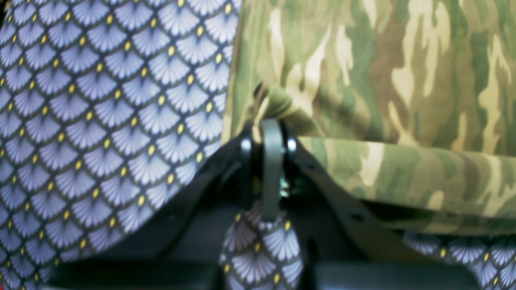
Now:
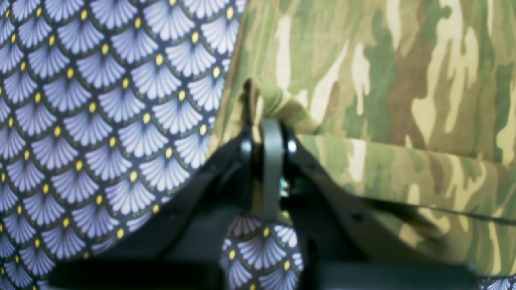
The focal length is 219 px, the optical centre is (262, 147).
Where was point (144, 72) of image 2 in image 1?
[159, 62]
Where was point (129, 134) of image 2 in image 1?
[147, 115]
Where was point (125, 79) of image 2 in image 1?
[144, 69]
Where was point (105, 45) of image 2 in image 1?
[128, 43]
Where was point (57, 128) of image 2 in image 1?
[88, 113]
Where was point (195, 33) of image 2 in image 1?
[200, 27]
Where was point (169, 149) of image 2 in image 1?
[181, 125]
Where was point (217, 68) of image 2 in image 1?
[219, 55]
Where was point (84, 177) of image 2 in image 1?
[110, 153]
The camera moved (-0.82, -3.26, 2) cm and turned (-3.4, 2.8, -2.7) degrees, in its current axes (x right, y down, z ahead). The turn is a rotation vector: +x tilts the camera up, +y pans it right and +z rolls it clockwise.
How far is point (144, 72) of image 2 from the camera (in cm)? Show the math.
Match in image 1: (159, 62)
Lens distortion: small
Corrected for the turn = (159, 62) rotated by (3.4, -2.8, 2.7) degrees = (147, 39)
Shift in y = 39 − 72 = -33 px
Pixels from centre = 39 − 147 = -108 px
Depth = (focal length × move down − pixels from centre × move ahead) ÷ shift = (219 × (-3.26) − (-108) × 2) ÷ (-33) = (-713.94 − (-216)) ÷ (-33) = -497.94 ÷ (-33) = 15.1 cm
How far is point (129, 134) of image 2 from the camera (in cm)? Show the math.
Match in image 1: (147, 115)
Lens distortion: small
Corrected for the turn = (147, 115) rotated by (3.4, -2.8, 2.7) degrees = (134, 95)
Shift in y = 95 − 134 = -39 px
Pixels from centre = 95 − 147 = -52 px
Depth = (focal length × move down − pixels from centre × move ahead) ÷ shift = (219 × (-3.26) − (-52) × 2) ÷ (-39) = (-713.94 − (-104)) ÷ (-39) = -609.94 ÷ (-39) = 15.6 cm
